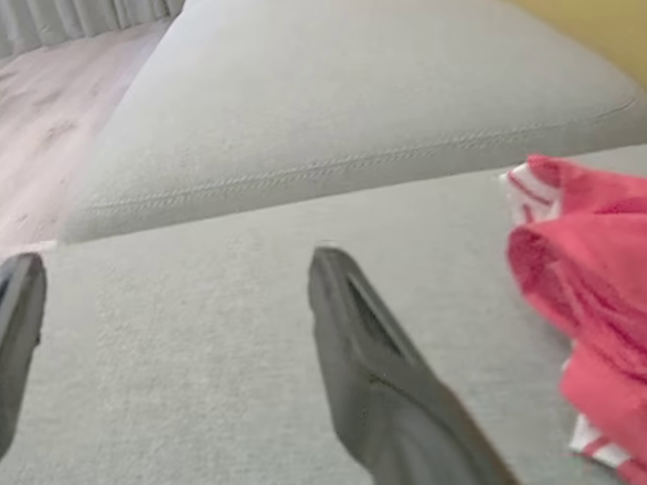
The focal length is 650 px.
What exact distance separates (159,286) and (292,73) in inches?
16.35

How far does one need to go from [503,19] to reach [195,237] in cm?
53.8

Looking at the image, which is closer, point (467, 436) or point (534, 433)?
point (467, 436)

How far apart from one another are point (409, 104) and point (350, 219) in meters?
0.245

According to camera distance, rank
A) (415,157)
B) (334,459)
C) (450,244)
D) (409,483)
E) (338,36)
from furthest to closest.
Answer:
1. (338,36)
2. (415,157)
3. (450,244)
4. (334,459)
5. (409,483)

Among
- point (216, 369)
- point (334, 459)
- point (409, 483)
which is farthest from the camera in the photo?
point (216, 369)

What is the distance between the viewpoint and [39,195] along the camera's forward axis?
1.514 metres

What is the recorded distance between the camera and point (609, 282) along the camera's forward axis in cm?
23.1

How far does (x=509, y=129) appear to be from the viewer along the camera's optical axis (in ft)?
1.893

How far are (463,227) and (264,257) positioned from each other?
0.340ft

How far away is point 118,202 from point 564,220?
420 mm

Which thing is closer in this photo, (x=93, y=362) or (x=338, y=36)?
(x=93, y=362)

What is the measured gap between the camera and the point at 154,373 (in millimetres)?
277

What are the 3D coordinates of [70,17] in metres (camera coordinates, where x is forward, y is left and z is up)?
(3.434, 1.396, 1.270)

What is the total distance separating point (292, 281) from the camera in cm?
33.0

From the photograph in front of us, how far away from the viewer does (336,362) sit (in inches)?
3.62

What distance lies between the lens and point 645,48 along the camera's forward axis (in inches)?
26.18

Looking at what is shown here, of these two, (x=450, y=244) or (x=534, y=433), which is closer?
(x=534, y=433)

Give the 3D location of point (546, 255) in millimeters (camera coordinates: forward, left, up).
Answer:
(268, -81, -4)

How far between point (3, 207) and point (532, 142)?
1.317 m

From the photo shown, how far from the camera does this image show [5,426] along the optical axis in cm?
7.8

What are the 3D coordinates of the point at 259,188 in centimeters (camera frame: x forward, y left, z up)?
(58.1, 5.7, 4.7)

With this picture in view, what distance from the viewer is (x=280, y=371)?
270 millimetres
